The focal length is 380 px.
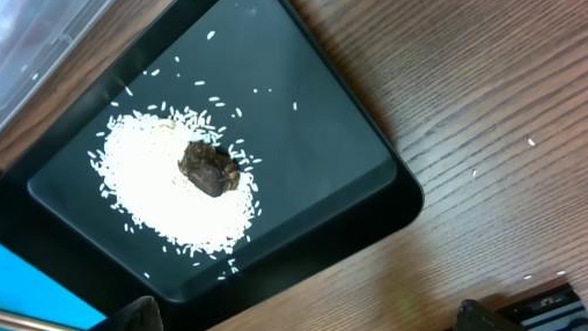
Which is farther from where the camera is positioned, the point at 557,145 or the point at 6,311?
the point at 6,311

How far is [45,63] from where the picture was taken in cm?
24.8

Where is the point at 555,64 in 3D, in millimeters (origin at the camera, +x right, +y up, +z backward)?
(161, 62, -227)

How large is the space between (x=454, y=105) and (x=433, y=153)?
0.118ft

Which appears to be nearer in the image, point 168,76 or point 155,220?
point 168,76

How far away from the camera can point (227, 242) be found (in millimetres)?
314

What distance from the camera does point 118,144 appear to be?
276 millimetres

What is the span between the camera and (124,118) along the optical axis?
0.266m

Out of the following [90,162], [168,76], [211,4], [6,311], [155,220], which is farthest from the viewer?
[6,311]

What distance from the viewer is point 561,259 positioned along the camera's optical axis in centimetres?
29.8

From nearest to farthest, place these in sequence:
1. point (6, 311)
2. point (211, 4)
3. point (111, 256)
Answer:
point (211, 4) < point (111, 256) < point (6, 311)

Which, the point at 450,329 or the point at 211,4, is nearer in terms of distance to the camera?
the point at 211,4

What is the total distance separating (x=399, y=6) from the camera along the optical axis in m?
0.220

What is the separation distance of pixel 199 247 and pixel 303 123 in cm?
14.4

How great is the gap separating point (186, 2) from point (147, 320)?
0.617 ft

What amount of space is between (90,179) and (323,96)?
19.0cm

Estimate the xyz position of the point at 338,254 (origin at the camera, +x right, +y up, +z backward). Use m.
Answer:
(0.033, -0.065, -0.274)

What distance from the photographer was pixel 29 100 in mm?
266

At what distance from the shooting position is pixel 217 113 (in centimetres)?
25.8

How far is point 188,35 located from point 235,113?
0.056 metres

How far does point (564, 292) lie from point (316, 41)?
0.297 meters

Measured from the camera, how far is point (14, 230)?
285 mm

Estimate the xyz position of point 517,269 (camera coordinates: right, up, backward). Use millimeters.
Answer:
(190, -88, -306)
